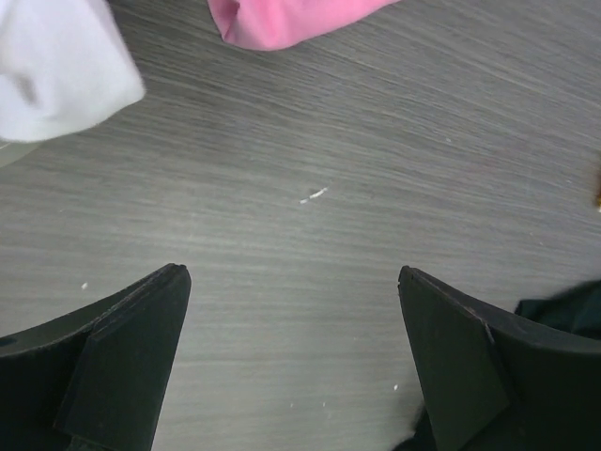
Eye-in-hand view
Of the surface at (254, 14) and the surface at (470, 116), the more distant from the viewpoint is the surface at (470, 116).
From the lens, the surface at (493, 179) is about 31 centimetres away.
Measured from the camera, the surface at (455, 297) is 10 centimetres away.
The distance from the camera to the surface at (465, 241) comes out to 33 centimetres.
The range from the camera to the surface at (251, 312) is 28 centimetres.
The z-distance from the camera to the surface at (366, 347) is 34 centimetres.
